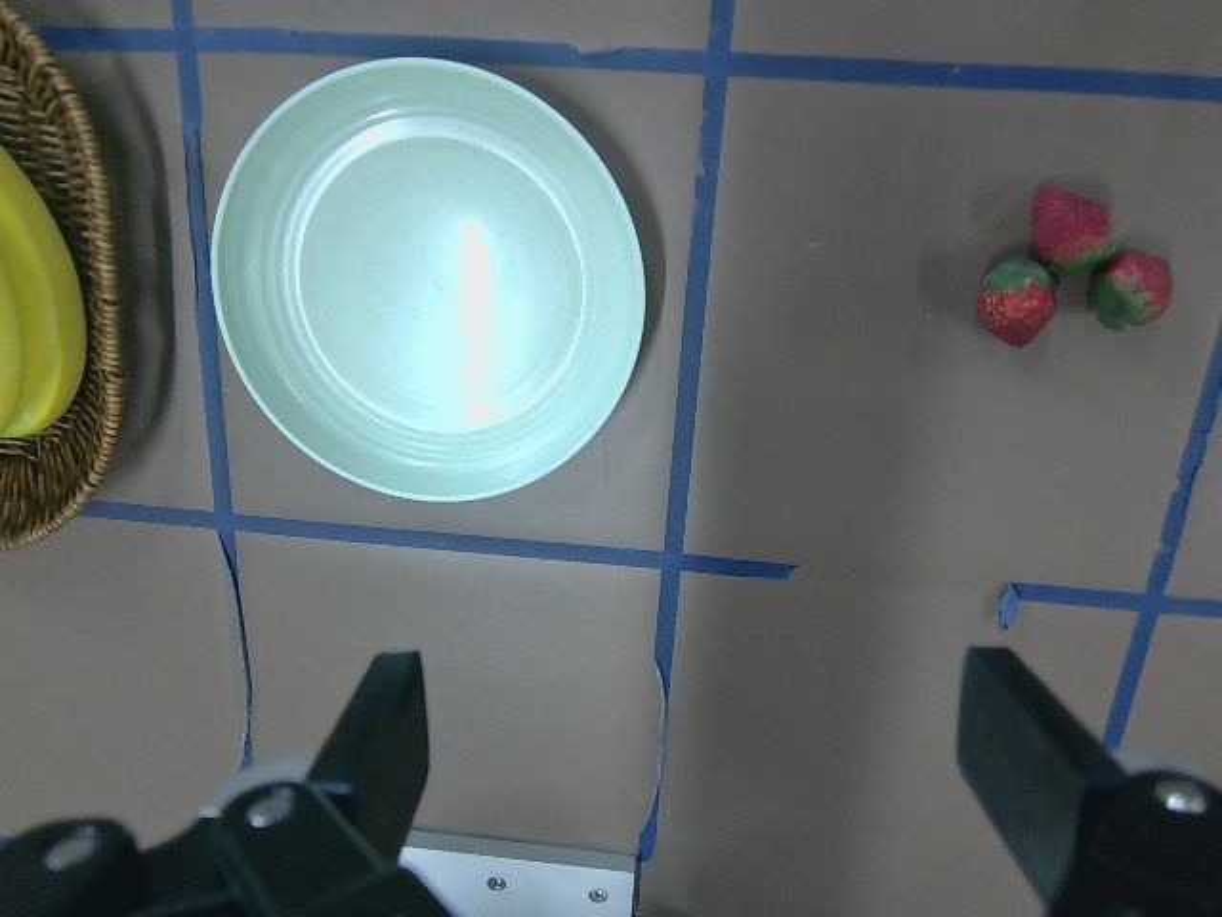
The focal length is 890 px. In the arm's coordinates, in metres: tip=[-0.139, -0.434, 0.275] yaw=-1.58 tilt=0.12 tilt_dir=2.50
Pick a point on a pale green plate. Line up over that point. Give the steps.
Pale green plate: at (430, 277)
Spot straight below the gripper: (704, 361)
Error right in the picture ≈ -0.127 m
Error up in the picture ≈ 0.041 m
Picture right, in the arm's axes = (cos(yaw), sin(yaw)) = (cos(-1.58), sin(-1.58)) = (-0.009, -1.000)
Picture up, in the arm's axes = (-sin(yaw), cos(yaw)) = (1.000, -0.009)
Move = error right * picture right + error up * picture up = -0.127 * (-0.009, -1.000) + 0.041 * (1.000, -0.009) = (0.042, 0.127) m
New position = tip + move = (-0.139, -0.434) + (0.042, 0.127) = (-0.097, -0.307) m
Length of the move = sqrt(0.042^2 + 0.127^2) = 0.134 m
Lined up to begin with (within 0.02 m)? 0.134 >= 0.02, so no
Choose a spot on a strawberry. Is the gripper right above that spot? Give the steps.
Strawberry: at (1016, 300)
Spot straight below the gripper: (704, 361)
Error right in the picture ≈ 0.132 m
Error up in the picture ≈ 0.031 m
Picture right, in the arm's axes = (cos(yaw), sin(yaw)) = (cos(-1.58), sin(-1.58)) = (-0.009, -1.000)
Picture up, in the arm's axes = (-sin(yaw), cos(yaw)) = (1.000, -0.009)
Move = error right * picture right + error up * picture up = 0.132 * (-0.009, -1.000) + 0.031 * (1.000, -0.009) = (0.030, -0.132) m
New position = tip + move = (-0.139, -0.434) + (0.030, -0.132) = (-0.109, -0.566) m
Length of the move = sqrt(0.030^2 + (-0.132)^2) = 0.135 m
Lined up (within 0.02 m)? 0.135 >= 0.02, so no
